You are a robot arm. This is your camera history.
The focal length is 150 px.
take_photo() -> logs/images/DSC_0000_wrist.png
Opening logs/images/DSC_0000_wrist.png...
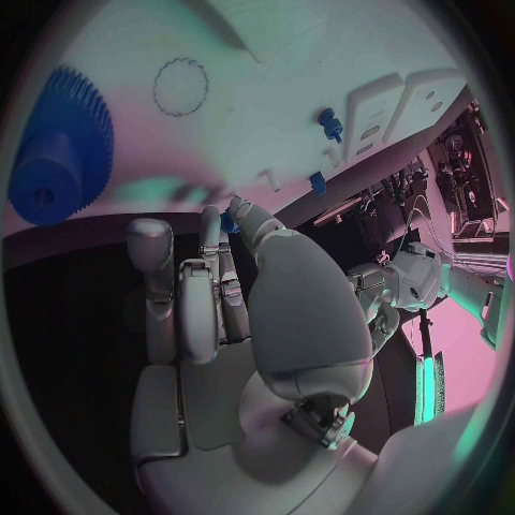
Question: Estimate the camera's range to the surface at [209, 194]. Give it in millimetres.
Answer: approx. 132 millimeters

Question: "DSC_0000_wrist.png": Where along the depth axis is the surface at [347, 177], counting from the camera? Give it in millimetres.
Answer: approx. 257 millimeters

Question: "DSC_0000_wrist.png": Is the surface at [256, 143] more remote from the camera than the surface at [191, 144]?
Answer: yep

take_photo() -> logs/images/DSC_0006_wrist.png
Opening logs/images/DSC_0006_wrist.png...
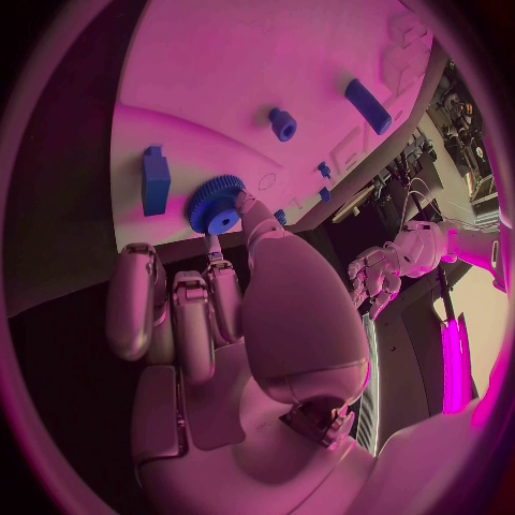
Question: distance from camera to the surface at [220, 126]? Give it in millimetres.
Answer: approx. 65 millimeters

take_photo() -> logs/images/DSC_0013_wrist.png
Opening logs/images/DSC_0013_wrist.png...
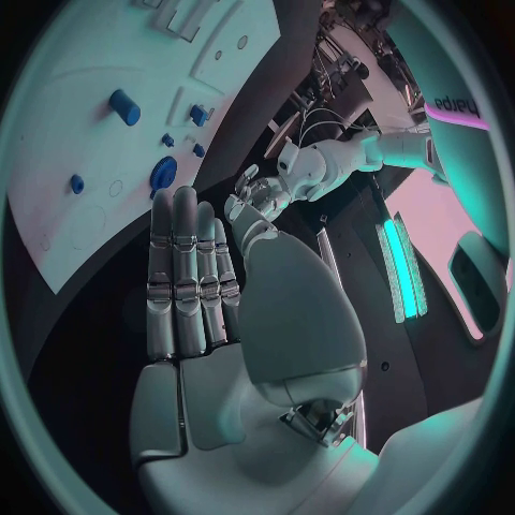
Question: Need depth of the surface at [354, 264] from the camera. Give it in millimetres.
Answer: approx. 1714 millimeters

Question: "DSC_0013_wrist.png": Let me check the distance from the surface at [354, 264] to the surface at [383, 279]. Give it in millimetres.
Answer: approx. 484 millimeters

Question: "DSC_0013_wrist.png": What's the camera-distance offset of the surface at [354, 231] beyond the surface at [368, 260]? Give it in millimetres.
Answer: approx. 395 millimeters

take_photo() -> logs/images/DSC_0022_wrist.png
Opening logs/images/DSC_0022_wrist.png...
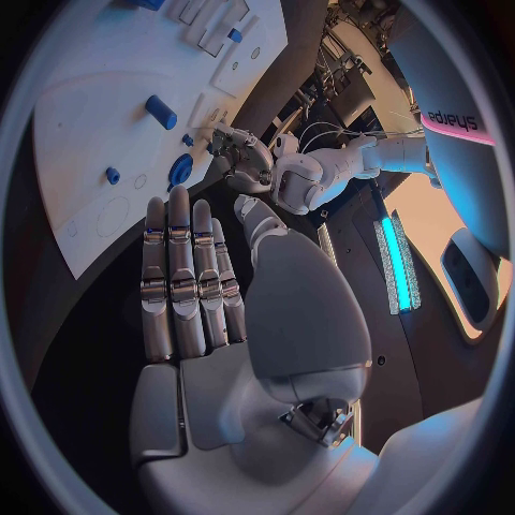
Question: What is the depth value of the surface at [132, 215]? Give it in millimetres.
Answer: approx. 209 millimeters

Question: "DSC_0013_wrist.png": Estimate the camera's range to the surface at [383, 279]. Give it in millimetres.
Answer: approx. 1256 millimeters

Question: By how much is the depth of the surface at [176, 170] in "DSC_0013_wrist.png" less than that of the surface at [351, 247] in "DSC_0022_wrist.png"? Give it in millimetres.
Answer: 1624 millimeters

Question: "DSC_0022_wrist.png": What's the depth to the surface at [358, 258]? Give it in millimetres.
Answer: approx. 1686 millimeters

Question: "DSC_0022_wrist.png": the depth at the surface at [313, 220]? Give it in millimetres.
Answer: approx. 3064 millimeters

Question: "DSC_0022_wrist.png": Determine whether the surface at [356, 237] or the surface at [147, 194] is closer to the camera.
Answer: the surface at [147, 194]

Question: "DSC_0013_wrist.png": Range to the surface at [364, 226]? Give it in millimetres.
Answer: approx. 1774 millimeters

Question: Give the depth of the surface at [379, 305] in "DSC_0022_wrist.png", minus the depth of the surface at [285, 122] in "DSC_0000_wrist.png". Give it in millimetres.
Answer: 1136 millimeters

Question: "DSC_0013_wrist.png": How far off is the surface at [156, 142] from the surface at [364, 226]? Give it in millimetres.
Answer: approx. 2429 millimeters

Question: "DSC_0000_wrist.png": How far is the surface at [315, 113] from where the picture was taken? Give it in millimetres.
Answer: approx. 82 millimeters

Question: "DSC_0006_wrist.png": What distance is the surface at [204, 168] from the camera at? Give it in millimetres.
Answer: approx. 96 millimeters

